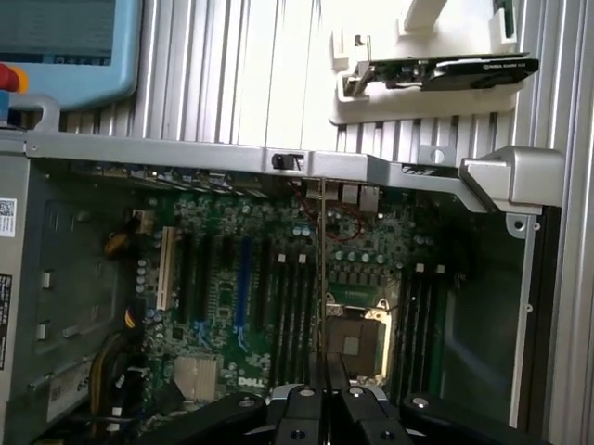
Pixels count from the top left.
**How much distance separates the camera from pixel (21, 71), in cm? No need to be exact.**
About 38 cm

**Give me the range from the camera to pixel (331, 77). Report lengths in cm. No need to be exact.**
About 40 cm

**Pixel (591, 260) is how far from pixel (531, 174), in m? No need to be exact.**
About 0.24 m

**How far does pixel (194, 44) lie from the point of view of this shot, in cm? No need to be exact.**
About 41 cm

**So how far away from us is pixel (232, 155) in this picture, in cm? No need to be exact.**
About 23 cm

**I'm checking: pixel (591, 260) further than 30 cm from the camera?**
Yes

